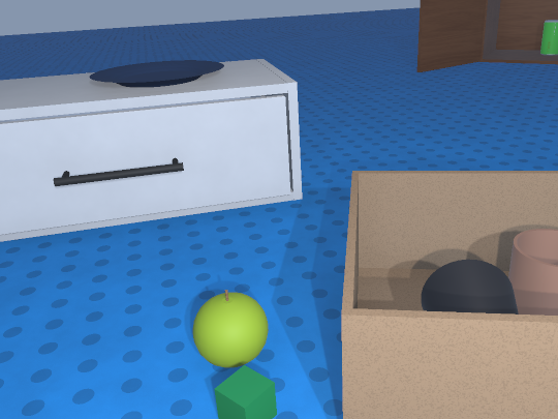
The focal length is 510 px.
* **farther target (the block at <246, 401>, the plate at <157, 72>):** plate
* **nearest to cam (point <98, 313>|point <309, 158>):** point <98, 313>
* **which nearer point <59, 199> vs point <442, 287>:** point <442, 287>
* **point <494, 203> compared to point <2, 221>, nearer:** point <494, 203>
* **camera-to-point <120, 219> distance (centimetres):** 74.9
